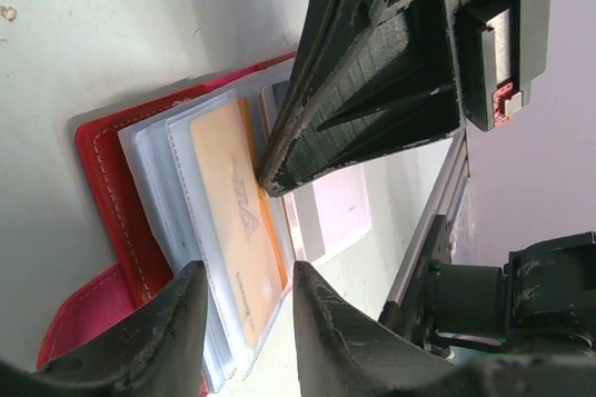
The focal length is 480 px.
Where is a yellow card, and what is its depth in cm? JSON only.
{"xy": [222, 134], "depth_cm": 17.1}
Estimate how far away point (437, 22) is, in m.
0.151
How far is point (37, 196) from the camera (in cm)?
12.2
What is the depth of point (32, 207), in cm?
12.1
